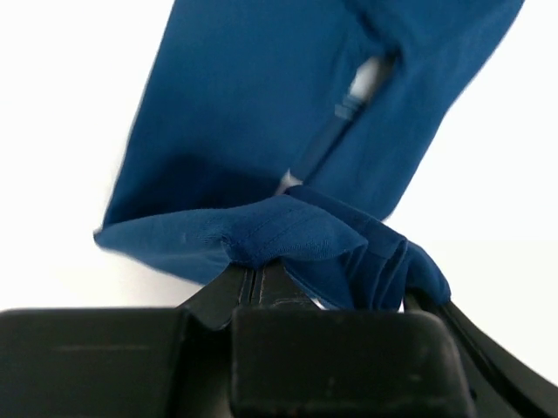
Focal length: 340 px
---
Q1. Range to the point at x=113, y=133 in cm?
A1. 22.5

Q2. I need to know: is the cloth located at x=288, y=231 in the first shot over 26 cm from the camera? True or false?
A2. false

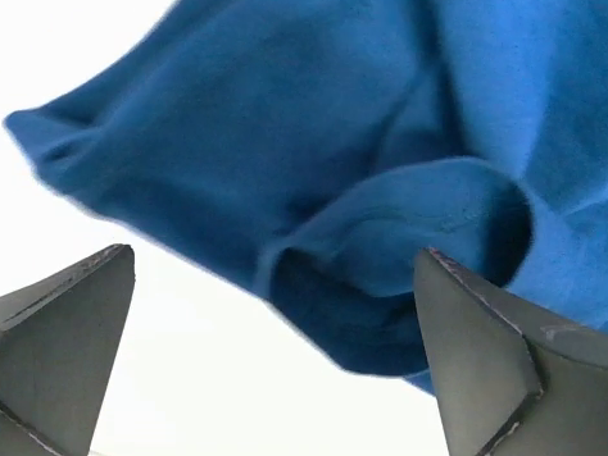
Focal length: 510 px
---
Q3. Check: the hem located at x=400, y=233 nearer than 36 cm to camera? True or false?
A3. true

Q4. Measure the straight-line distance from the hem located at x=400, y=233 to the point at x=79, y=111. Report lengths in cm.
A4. 11.5

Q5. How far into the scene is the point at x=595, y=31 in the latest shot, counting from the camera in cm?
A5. 13.5

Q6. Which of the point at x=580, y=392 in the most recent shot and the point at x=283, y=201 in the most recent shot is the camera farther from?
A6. point at x=283, y=201 in the most recent shot

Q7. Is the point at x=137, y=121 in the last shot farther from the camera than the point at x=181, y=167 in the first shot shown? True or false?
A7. false

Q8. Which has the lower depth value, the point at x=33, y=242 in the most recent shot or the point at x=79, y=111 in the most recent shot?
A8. point at x=79, y=111 in the most recent shot

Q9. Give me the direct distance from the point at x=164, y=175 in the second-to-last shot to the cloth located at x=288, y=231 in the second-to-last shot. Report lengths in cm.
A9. 13.7

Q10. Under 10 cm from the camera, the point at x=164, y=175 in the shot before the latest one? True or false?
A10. false

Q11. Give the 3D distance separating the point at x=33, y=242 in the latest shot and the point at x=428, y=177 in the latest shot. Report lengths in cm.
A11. 15.5

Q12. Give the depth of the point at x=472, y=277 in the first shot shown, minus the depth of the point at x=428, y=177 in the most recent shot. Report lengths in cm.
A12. 21.3

